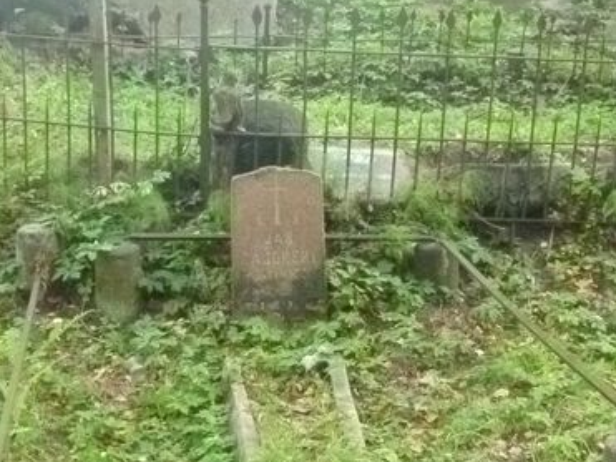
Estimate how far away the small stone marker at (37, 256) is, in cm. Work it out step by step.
Edge pixels: (28, 223), (28, 289)
Real span parallel to the image plane: about 37.2 cm
Apparent span = 289 - 223 = 66 px
Focal length: about 1230 px
Distance = focal length * real span / apparent span = 1230 * 37.2 / 66 = 693.3 cm
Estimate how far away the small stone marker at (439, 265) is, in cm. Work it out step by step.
Edge pixels: (436, 242), (436, 286)
Real span parallel to the image plane: about 25.3 cm
Apparent span = 286 - 242 = 44 px
Distance = focal length * real span / apparent span = 1230 * 25.3 / 44 = 707.2 cm
